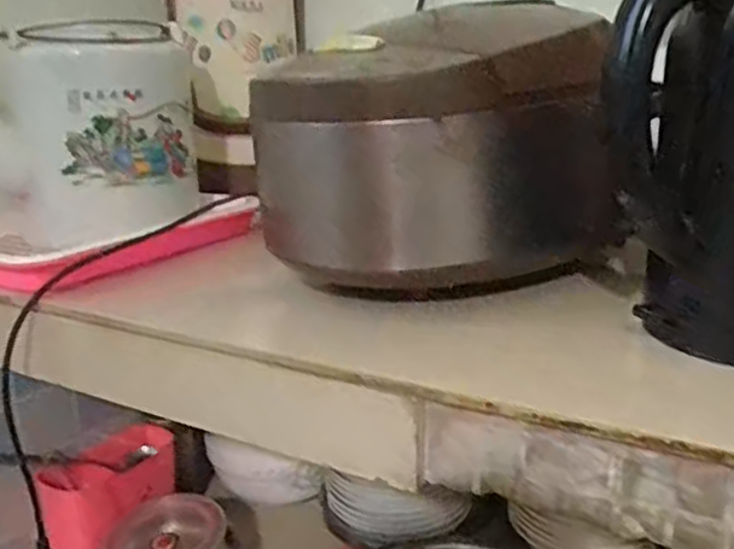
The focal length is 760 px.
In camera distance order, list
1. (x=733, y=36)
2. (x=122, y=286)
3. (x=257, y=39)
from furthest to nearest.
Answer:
(x=257, y=39)
(x=122, y=286)
(x=733, y=36)

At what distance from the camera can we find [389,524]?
2.899 ft

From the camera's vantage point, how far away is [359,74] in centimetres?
52.6

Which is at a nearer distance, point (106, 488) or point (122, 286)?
point (122, 286)

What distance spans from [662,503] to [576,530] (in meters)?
0.476

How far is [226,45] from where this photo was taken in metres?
0.974

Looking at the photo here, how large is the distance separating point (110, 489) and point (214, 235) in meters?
0.351

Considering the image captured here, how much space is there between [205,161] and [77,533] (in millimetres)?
485

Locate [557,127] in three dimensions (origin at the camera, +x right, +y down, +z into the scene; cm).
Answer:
(14.5, -11.3, 58.4)

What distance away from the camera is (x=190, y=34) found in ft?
3.163

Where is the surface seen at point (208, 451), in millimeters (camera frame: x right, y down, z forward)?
(-212, 237, 1013)

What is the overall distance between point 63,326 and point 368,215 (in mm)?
286

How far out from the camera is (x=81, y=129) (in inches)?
30.59

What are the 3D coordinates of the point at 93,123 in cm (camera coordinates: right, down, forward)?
(-27.4, -15.1, 76.0)

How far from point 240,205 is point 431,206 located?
0.317m

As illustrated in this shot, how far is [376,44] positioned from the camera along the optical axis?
55.0 centimetres

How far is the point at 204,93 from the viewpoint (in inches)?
39.92

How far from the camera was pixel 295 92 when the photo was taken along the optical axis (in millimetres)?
571

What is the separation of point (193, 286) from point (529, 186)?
0.372 m

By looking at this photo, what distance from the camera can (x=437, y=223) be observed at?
1.948 feet

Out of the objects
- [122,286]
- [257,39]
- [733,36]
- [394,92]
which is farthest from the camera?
[257,39]

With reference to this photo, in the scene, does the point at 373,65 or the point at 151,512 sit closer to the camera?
the point at 373,65

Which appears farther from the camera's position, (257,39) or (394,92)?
(257,39)
